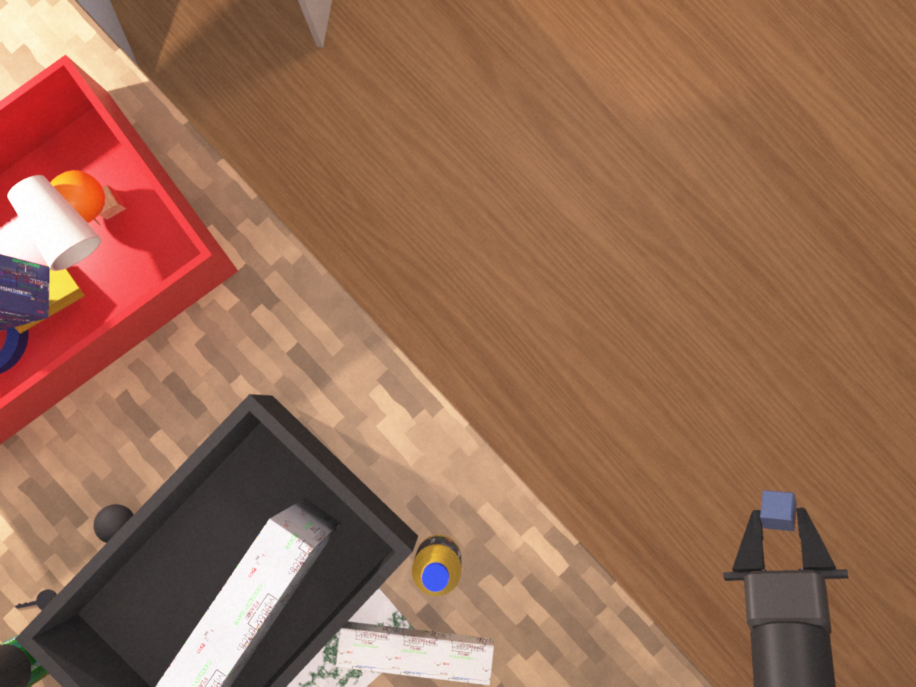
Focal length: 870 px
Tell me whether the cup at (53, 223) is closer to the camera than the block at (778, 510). No.
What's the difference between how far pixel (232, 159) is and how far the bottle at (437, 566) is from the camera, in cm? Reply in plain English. Just about 95.7 cm.
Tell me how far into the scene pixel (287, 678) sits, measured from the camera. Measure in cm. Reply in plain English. 97.5 cm or so.
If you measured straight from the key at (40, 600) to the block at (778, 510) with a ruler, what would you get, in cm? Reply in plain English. It's about 89.5 cm.
